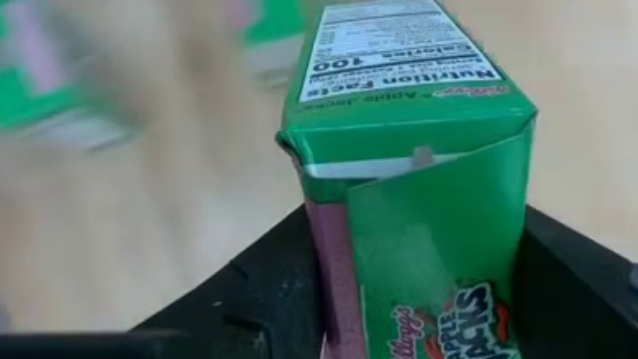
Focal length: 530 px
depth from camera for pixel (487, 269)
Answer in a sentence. The distance between the lens and pixel (487, 269) is 0.086 m.
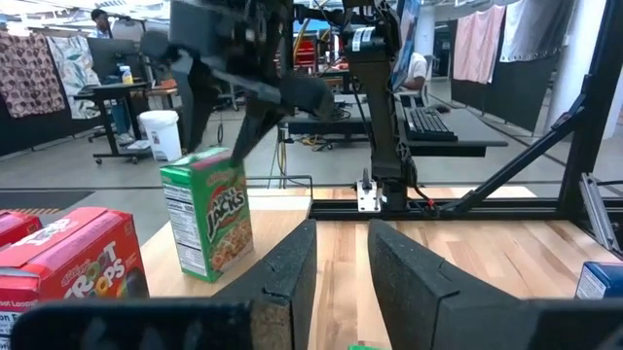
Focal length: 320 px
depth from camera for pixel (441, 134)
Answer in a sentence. The distance between the lens and pixel (441, 134) is 1.026 m.
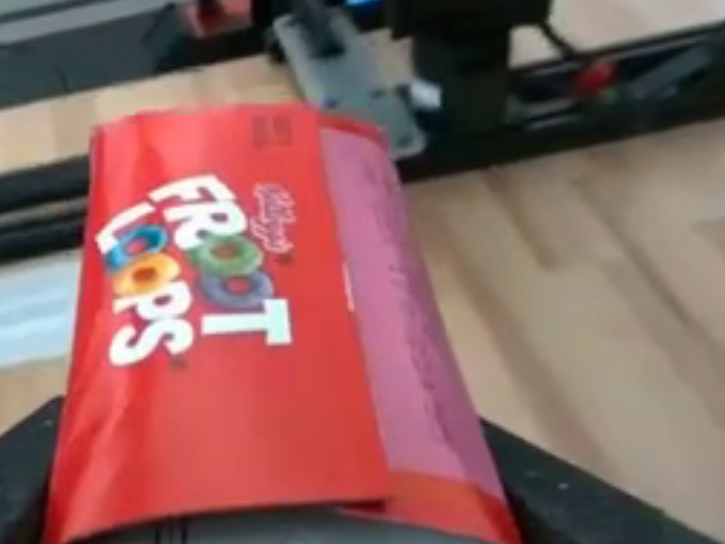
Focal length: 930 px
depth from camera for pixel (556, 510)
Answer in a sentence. The distance between the lens and pixel (556, 510) is 0.081 m.
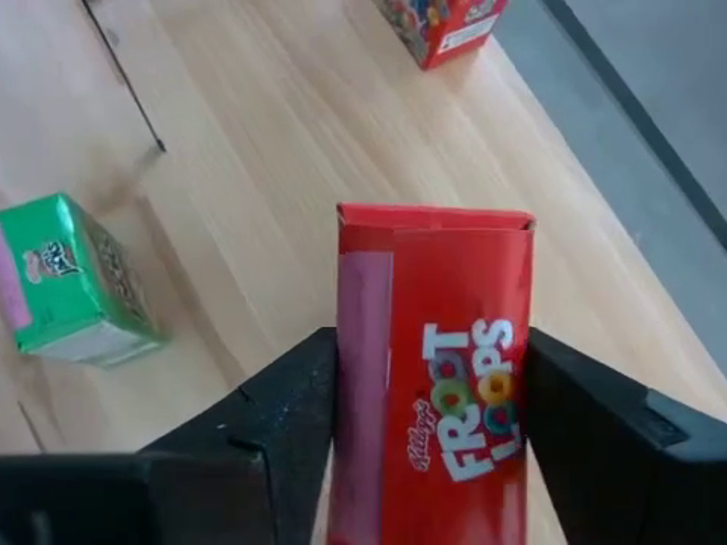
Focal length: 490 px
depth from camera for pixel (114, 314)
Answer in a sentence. The distance between the lens and pixel (114, 314) is 0.261 m.
